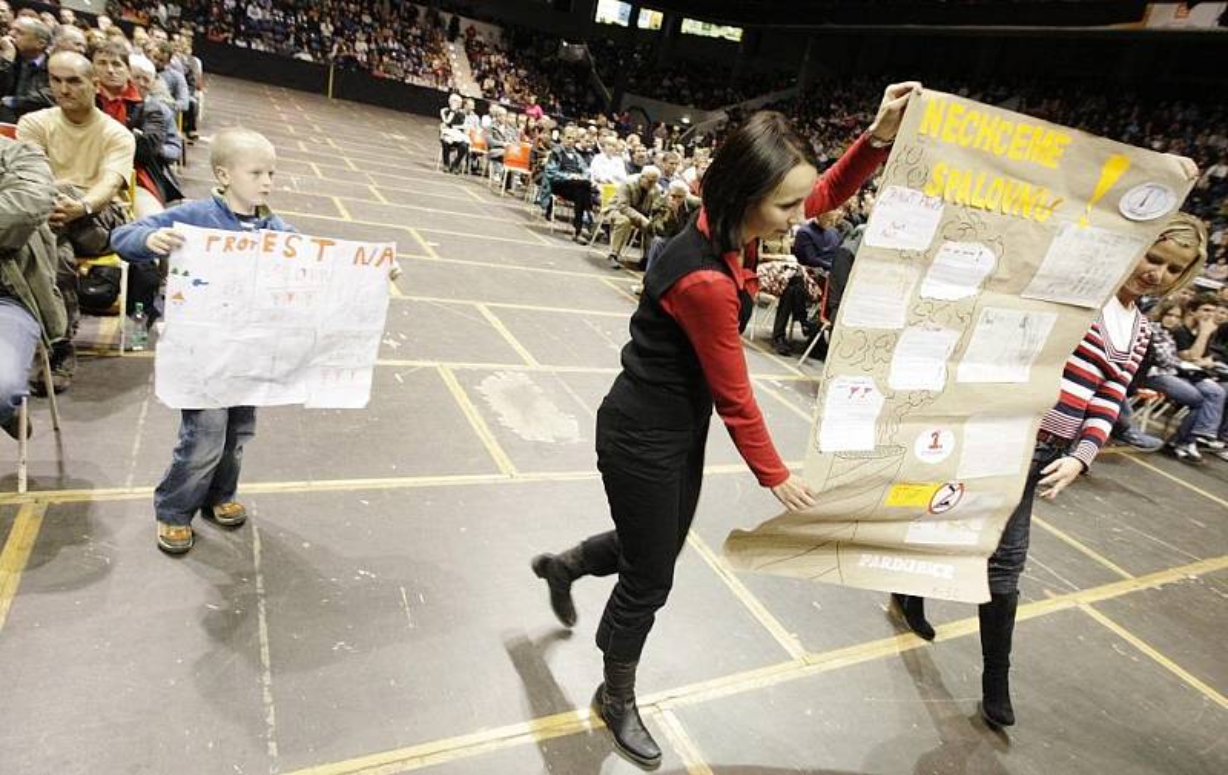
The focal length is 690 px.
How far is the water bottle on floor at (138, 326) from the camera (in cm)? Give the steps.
Endpoints: (137, 302), (136, 351)
Actual size ≈ 28.2 cm
Size in the image = √((137 - 136)² + (351 - 302)²) = 49 px
Depth = focal length × actual size / size in the image = 690 × 28.2 / 49 = 397.1 cm
